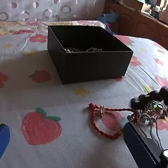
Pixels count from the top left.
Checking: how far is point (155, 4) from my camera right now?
165.4 cm
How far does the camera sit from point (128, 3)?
167.7 cm
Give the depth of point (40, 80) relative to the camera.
22.5 cm
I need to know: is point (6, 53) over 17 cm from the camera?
Yes
